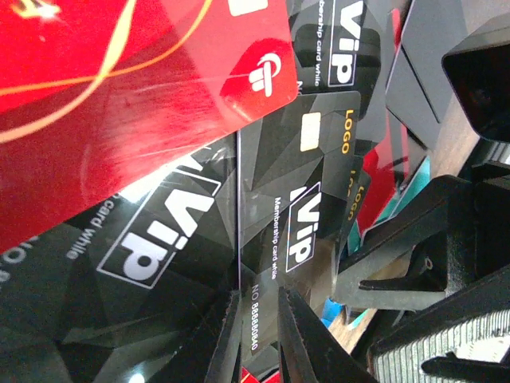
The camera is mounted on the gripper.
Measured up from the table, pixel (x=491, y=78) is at 33 mm.
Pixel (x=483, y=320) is 56 mm above the table.
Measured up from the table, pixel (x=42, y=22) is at 0 mm.
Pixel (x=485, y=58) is 31 mm above the table.
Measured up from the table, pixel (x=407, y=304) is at 25 mm.
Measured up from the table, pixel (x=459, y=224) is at 34 mm.
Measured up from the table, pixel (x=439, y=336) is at 48 mm.
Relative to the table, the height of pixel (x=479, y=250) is 43 mm.
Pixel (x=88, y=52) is 0 mm above the table.
